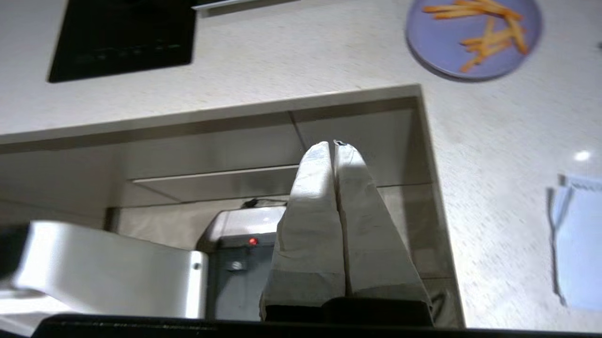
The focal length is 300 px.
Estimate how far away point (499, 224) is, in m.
0.40
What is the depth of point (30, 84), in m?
0.66
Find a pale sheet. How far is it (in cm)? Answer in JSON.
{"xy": [578, 239], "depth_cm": 37.4}
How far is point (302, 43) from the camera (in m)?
0.53
